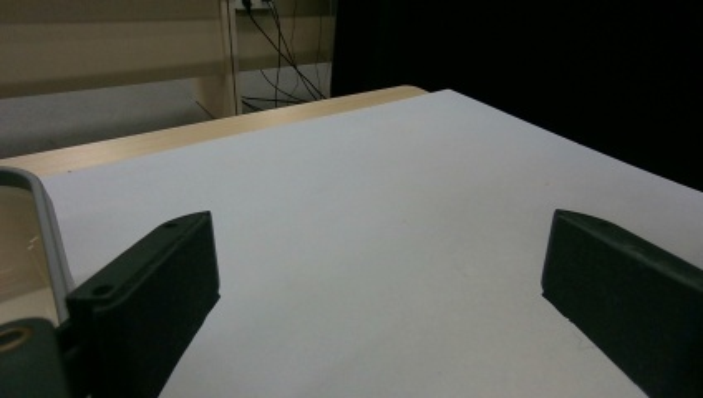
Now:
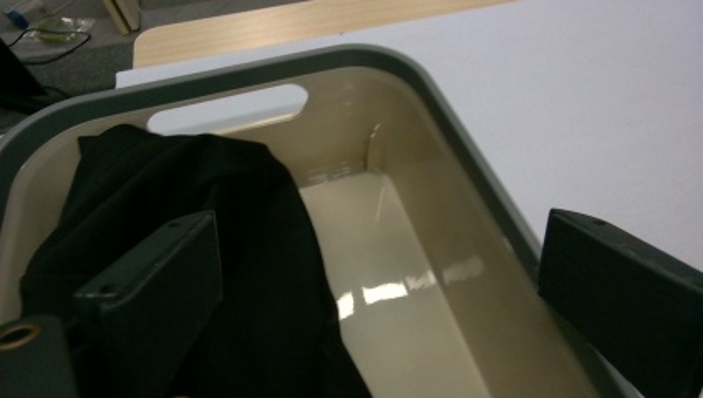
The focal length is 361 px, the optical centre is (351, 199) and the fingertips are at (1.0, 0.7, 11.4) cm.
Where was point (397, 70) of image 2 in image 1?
[19, 183]
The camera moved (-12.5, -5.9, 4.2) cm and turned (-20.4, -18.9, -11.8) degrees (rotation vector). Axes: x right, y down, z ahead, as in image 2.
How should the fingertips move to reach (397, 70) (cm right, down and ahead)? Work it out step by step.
Same point in image 1: (19, 183)
Lens distortion: small
Without the rotation = (19, 183) rotated by (20.4, 18.9, 11.8) degrees = (192, 13)
Shift in x = 192 - 397 = -205 px
Pixels from centre = 192 - 351 = -159 px
Depth = (focal length · move right - pixels from centre · move ahead) / shift = (361 · (-12.5) - (-159) · 4.2) / (-205) = (-4512.5 - (-667.8)) / (-205) = -3844.7 / (-205) = 18.8 cm
Right of the camera = (x - centre x) · depth / focal length = (397 - 351) · 18.8 / 361 = 2.4 cm
Down from the camera = (y - centre y) · depth / focal length = (70 - 199) · 18.8 / 361 = -6.7 cm
From the fingertips = (right, down, depth) - fingertips = (2.4, -6.7, 18.8) - (1.0, 0.7, 11.4) = (1.4, -7.4, 7.4) cm
Is that point where the fingertips would close? no
